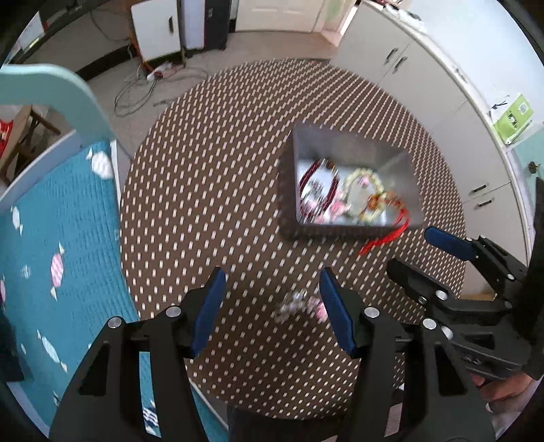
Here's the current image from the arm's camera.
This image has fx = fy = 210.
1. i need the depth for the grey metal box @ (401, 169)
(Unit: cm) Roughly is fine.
20 cm.
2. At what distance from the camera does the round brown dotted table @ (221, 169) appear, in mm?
215 mm.
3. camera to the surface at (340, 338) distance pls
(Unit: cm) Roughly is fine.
8 cm.
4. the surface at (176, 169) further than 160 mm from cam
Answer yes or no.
Yes.
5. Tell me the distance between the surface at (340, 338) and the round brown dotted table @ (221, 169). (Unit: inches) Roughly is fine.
8 in.
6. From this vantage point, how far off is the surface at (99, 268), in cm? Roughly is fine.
38 cm.
